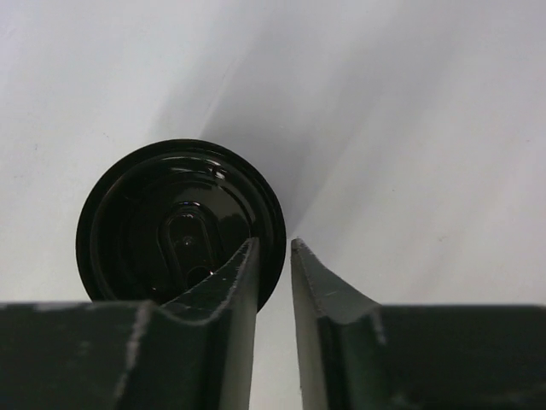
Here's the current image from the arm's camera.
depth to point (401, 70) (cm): 22.0
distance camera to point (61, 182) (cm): 24.6
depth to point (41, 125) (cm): 24.6
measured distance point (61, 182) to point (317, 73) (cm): 20.3
